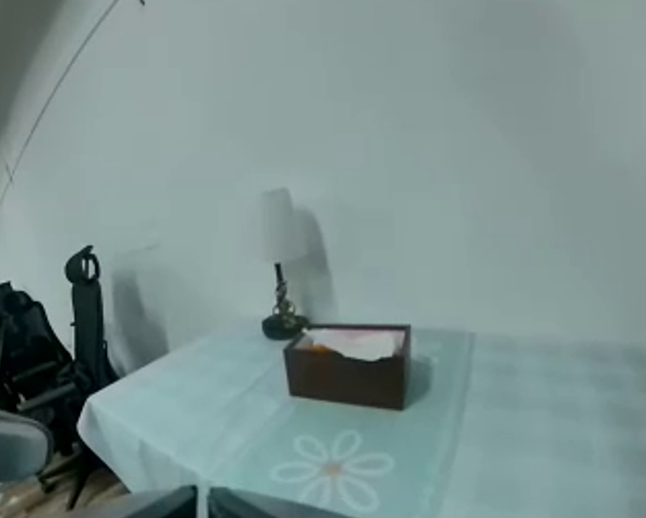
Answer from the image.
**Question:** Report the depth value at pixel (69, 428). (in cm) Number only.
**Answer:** 93.4

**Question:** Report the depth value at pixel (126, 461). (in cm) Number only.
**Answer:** 45.8

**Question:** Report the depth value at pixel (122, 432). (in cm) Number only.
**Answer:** 43.9

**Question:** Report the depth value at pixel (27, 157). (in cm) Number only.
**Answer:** 168.0

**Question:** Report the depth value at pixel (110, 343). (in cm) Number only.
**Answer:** 163.1

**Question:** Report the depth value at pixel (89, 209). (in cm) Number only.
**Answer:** 140.7

